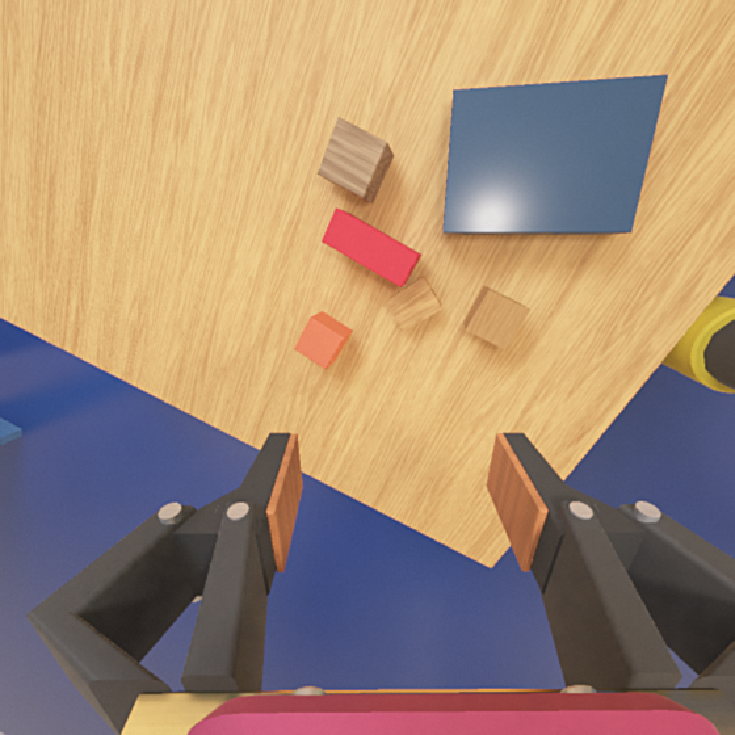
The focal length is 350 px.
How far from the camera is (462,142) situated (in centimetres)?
30.9

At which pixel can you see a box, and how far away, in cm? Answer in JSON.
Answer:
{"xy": [550, 156], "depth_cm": 29.9}

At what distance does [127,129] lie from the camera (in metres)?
0.41

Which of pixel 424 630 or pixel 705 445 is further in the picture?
pixel 424 630

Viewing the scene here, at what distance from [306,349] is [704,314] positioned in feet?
1.36

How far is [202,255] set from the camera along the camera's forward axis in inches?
17.37

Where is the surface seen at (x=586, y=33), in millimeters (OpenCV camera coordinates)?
(191, -291, 306)

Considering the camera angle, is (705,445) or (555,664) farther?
(555,664)

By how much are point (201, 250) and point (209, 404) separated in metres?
0.21

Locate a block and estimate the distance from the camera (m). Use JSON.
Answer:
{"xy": [370, 247], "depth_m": 0.347}

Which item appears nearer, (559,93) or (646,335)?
(559,93)

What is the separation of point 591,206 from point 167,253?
1.556 ft

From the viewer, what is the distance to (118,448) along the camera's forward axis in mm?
1529

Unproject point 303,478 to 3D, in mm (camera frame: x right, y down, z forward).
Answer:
(-250, 435, 1377)

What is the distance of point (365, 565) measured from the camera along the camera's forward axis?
4.763 ft

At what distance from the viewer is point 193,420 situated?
4.589 ft

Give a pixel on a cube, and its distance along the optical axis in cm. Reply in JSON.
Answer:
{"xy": [323, 339], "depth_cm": 39.5}

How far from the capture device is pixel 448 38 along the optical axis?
32.6 centimetres

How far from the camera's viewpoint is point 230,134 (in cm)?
39.0

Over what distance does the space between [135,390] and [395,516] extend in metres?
1.33
